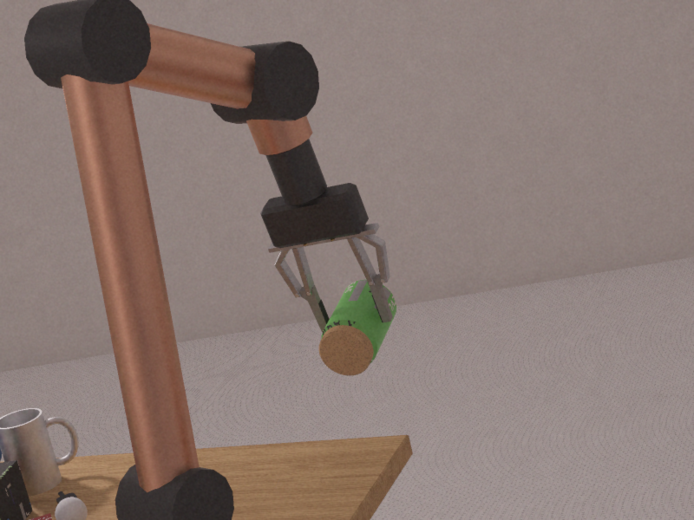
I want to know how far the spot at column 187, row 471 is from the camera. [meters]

1.46 meters

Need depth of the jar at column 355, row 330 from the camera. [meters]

1.63 meters

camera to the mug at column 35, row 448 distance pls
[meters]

1.96 meters

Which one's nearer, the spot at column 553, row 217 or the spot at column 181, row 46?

the spot at column 181, row 46

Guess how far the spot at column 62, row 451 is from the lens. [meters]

4.68 meters

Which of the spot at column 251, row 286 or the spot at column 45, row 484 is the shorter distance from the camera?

the spot at column 45, row 484

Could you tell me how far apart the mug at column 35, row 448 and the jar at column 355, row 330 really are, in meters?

0.57 meters

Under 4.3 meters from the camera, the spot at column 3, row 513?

yes

